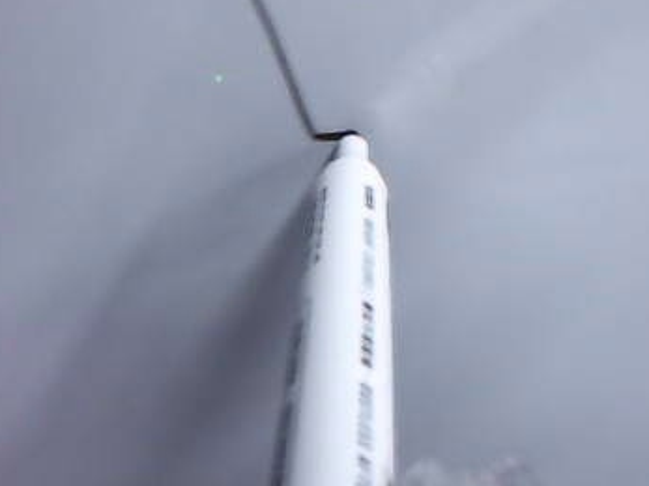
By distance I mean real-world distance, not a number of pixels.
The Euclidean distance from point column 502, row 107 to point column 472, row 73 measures 0.008 meters.
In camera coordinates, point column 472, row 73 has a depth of 0.152 meters.
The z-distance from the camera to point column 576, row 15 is 0.154 meters.
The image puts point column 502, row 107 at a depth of 0.152 meters.
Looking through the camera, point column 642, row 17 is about 0.152 meters away.
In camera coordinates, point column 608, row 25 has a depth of 0.154 meters.
